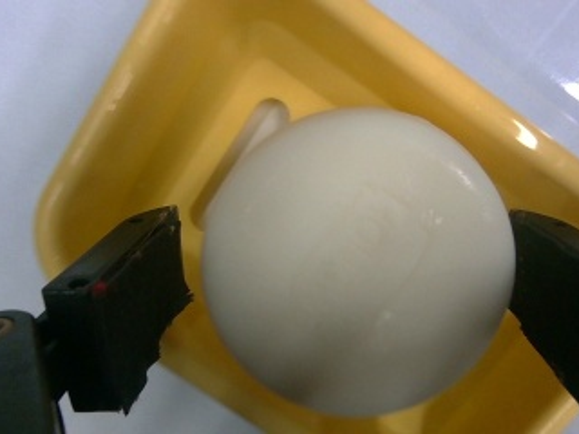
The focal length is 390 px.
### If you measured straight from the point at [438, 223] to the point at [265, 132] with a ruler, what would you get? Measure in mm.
59

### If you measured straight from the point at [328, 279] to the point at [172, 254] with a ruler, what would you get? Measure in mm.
34

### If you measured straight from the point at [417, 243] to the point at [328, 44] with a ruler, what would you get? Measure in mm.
52

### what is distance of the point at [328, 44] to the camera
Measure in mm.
92

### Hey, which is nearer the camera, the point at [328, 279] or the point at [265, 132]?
point at [328, 279]

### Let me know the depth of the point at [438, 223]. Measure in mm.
72

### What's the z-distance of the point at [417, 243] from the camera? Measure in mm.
73

